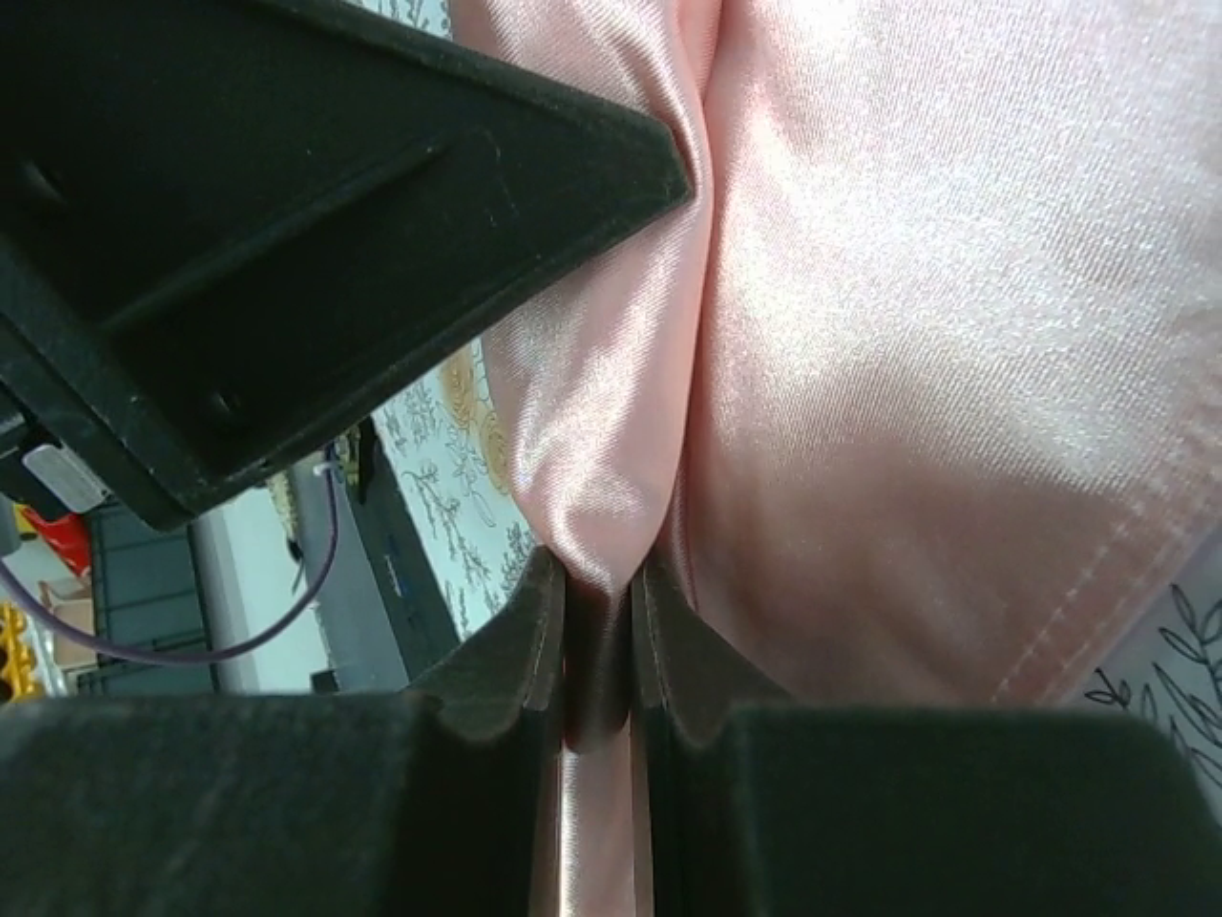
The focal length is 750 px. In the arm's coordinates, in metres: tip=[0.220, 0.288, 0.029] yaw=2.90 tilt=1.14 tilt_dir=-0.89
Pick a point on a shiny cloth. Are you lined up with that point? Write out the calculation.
Shiny cloth: at (898, 386)
Where the gripper would land if lowered vertically: (677, 546)
Error right in the picture ≈ 0.052 m
Error up in the picture ≈ 0.043 m
Picture right, in the arm's axes = (cos(yaw), sin(yaw)) = (cos(2.90), sin(2.90)) = (-0.971, 0.239)
Picture up, in the arm's axes = (-sin(yaw), cos(yaw)) = (-0.239, -0.971)
Move = error right × picture right + error up × picture up = 0.052 × (-0.971, 0.239) + 0.043 × (-0.239, -0.971) = (-0.061, -0.029) m
New position = tip + move = (0.220, 0.288) + (-0.061, -0.029) = (0.159, 0.259) m
Length of the move = √((-0.061)² + (-0.029)²) = 0.068 m
Lined up (within 0.02 m)? 0.068 ≥ 0.02, so no
